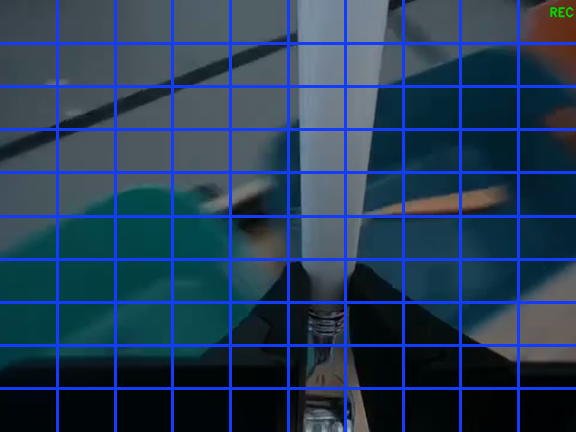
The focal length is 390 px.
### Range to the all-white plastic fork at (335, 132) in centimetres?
8.2

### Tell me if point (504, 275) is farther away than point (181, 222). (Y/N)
Y

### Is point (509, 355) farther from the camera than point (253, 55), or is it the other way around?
point (253, 55)

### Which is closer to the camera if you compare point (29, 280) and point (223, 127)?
point (29, 280)

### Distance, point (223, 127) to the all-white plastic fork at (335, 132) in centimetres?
144.9

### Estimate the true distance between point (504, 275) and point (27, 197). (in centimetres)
141.7

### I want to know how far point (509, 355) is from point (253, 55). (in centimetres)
160.1

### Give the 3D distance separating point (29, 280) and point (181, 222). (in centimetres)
9.7

